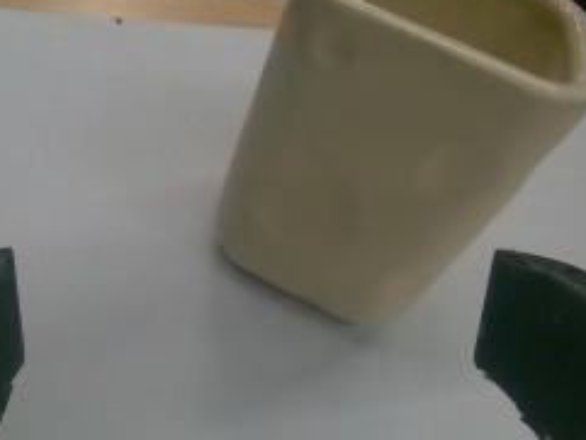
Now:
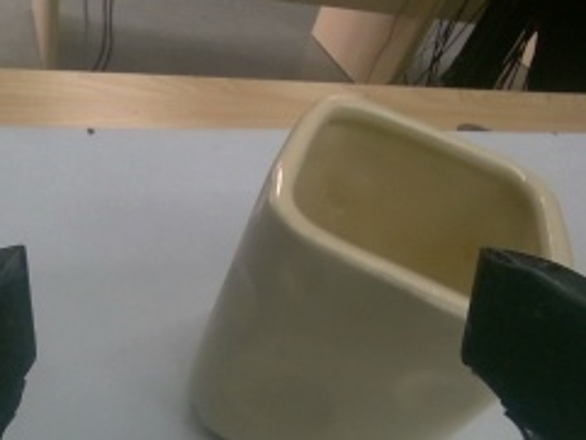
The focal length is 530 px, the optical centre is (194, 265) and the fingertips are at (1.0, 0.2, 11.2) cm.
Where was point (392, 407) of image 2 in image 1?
[416, 200]
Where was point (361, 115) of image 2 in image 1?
out of view
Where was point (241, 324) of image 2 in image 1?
[270, 126]
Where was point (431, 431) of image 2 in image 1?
[452, 230]
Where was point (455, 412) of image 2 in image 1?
[486, 201]
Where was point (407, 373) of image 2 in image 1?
[434, 156]
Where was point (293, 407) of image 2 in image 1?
[317, 217]
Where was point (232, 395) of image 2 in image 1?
[257, 214]
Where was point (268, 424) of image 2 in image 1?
[292, 244]
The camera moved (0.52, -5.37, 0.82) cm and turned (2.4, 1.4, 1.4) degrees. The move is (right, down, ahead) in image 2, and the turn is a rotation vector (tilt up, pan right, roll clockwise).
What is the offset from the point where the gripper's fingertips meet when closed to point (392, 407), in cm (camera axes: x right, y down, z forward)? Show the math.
Same point in image 1: (416, 200)
Lens distortion: small
Without the rotation = (416, 200) rotated by (-2.4, -1.4, -1.4) degrees = (399, 218)
Shift in y = 218 − 407 = -189 px
Pixels from centre = 218 − 265 = -47 px
Depth = (focal length × move down − pixels from centre × move ahead) ÷ shift = (530 × (-5.37) − (-47) × 0.82) ÷ (-189) = (-2846.1 − (-38.54)) ÷ (-189) = -2807.56 ÷ (-189) = 14.9 cm
Right of the camera = (x − centre x) × depth ÷ focal length = (392 − 194) × 14.9 ÷ 530 = 5.6 cm
Down from the camera = (y − centre y) × depth ÷ focal length = (407 − 265) × 14.9 ÷ 530 = 4.0 cm
From the fingertips = (right, down, depth) − fingertips = (5.6, 4.0, 14.9) − (1.0, 0.2, 11.2) = (4.6, 3.8, 3.7) cm
Between the fingers? no
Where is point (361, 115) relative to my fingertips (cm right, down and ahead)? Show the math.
Same point in image 1: out of view, so can't triangulate
Depth by eye ≈ 17.4 cm
Right of the camera = (x − centre x) × depth ÷ focal length = (361 − 194) × 17.4 ÷ 530 = 5.5 cm
Down from the camera = (y − centre y) × depth ÷ focal length = (115 − 265) × 17.4 ÷ 530 = -4.9 cm
From the fingertips = (right, down, depth) − fingertips = (5.5, -4.9, 17.4) − (1.0, 0.2, 11.2) = (4.5, -5.1, 6.2) cm
Between the fingers? no
